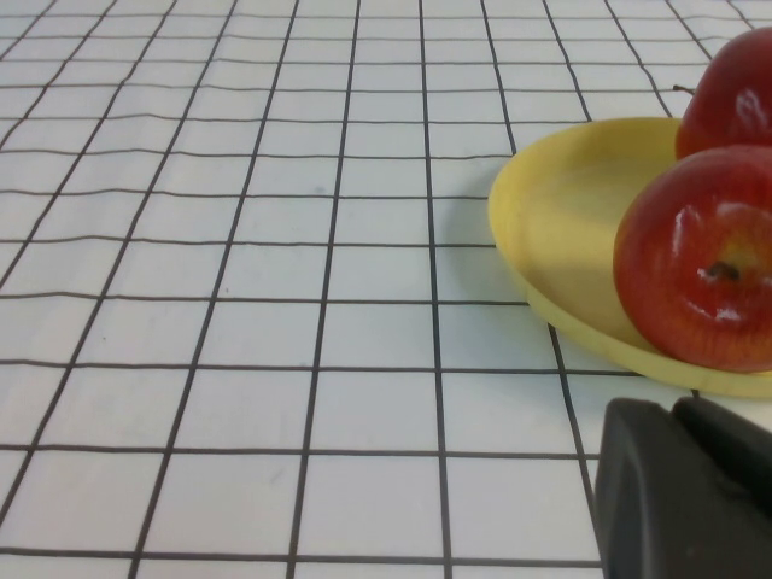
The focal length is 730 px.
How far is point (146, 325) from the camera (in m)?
0.31
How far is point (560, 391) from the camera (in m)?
0.28
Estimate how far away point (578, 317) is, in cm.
30.5
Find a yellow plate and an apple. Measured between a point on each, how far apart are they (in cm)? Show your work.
Yellow plate: at (561, 196), depth ≈ 37.1 cm
Apple: at (692, 241), depth ≈ 25.0 cm
Offset across the image ≈ 3.6 cm
Depth offset = 37.1 - 25.0 = 12.1 cm
Total distance = √(offset across the image² + depth offset²) = √(3.6² + 12.1²) = 12.6 cm
